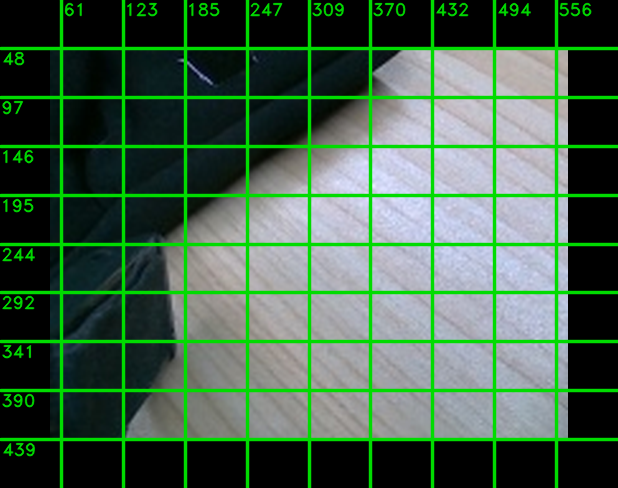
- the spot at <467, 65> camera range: 0.131 metres
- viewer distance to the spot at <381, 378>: 0.102 metres
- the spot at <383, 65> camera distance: 0.132 metres
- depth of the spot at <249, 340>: 0.106 metres
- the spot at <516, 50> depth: 0.132 metres
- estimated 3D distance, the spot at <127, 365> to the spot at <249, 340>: 0.033 metres
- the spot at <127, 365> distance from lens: 0.077 metres
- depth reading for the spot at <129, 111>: 0.120 metres
